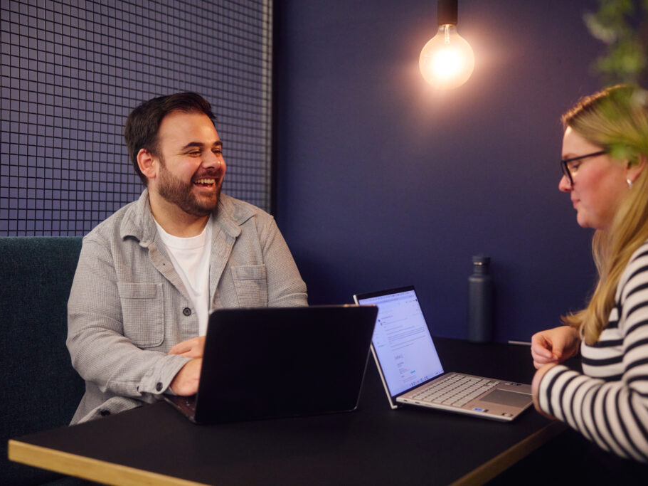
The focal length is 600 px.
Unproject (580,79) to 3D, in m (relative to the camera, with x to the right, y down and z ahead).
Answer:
(0.87, -0.55, 2.05)

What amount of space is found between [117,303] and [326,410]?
2.42 feet

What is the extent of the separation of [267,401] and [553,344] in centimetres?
71

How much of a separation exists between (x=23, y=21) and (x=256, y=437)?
183 cm

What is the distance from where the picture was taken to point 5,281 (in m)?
1.59

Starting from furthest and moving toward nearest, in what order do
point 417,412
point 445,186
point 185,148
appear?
1. point 445,186
2. point 185,148
3. point 417,412

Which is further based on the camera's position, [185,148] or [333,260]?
[333,260]

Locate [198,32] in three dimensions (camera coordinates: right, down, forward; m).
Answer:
(-0.52, -0.87, 2.47)

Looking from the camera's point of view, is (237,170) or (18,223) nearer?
(18,223)

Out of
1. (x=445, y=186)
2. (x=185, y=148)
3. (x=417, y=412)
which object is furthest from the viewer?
(x=445, y=186)

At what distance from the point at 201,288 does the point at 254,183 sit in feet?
3.28

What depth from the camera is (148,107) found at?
1.90 meters

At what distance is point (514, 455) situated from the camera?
1.03 metres

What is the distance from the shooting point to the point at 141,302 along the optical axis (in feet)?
5.40

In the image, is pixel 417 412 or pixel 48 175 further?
pixel 48 175

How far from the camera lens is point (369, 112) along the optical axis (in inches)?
99.0

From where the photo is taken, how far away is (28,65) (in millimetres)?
2076

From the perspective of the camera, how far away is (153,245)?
1.73 meters

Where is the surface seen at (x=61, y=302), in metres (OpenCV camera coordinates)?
(-0.76, 0.17, 1.72)

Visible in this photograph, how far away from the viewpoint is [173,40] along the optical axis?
2.38m

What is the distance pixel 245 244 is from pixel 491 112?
3.40 ft

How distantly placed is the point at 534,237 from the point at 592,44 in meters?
0.67

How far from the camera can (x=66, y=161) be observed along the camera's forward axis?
6.86ft
